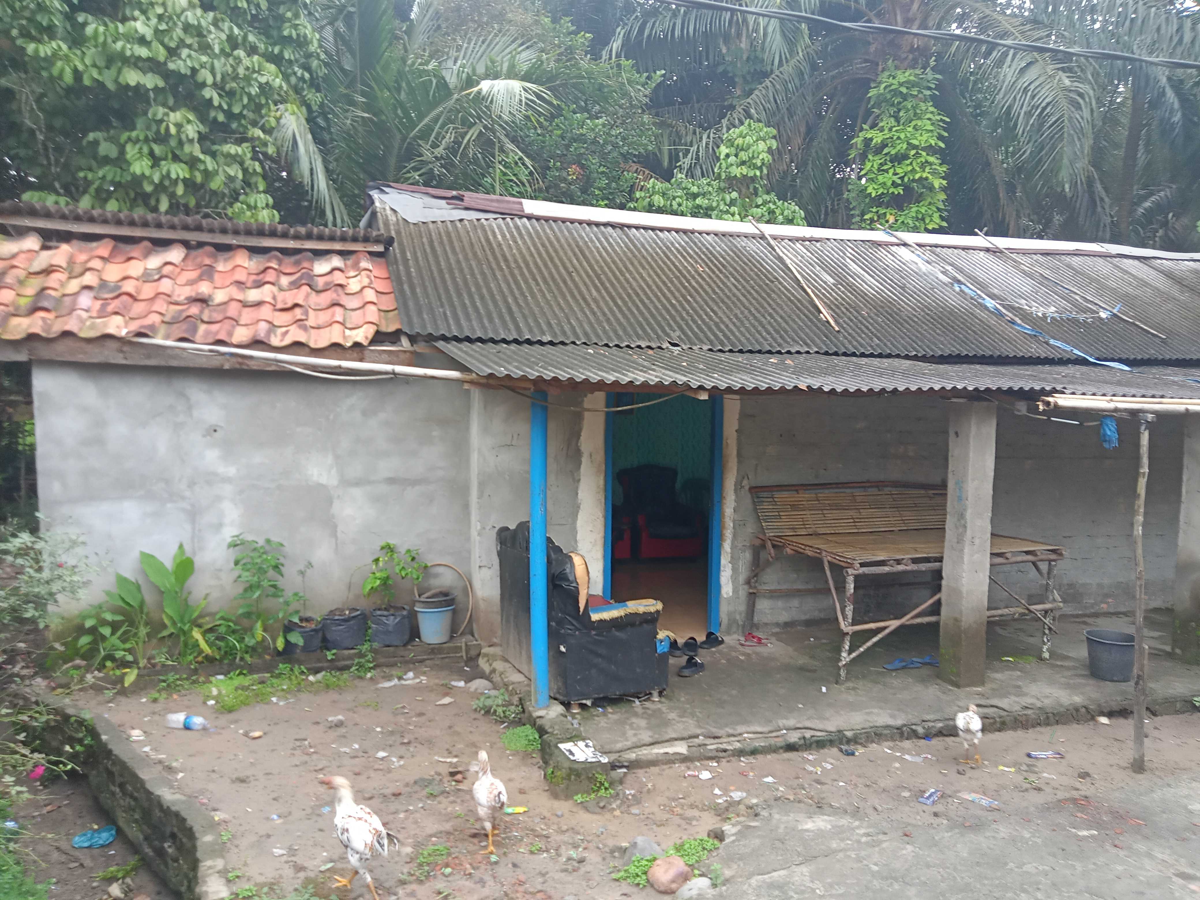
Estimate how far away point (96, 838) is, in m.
5.190
